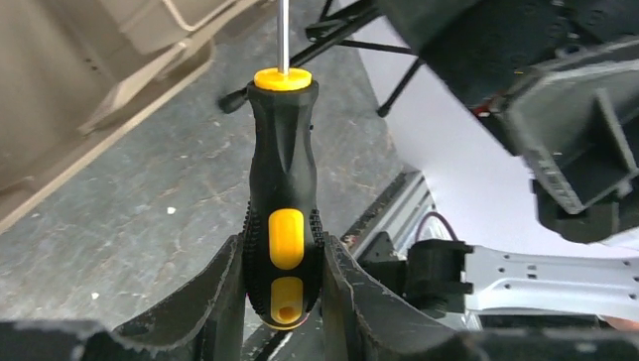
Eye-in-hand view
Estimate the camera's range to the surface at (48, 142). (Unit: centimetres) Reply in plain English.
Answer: The surface at (48, 142) has a depth from the camera of 30.5 cm.
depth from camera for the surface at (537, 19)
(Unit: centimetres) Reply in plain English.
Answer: In camera coordinates, the surface at (537, 19) has a depth of 18.6 cm.
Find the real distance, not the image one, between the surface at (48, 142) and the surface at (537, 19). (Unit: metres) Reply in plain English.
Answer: The straight-line distance between the surface at (48, 142) and the surface at (537, 19) is 0.317 m.
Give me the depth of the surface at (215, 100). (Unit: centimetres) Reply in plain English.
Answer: Seen from the camera, the surface at (215, 100) lies at a depth of 45.0 cm.
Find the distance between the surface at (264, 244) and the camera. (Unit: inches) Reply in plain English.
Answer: Measured from the camera, the surface at (264, 244) is 4.8 in away.
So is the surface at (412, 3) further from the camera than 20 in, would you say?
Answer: no
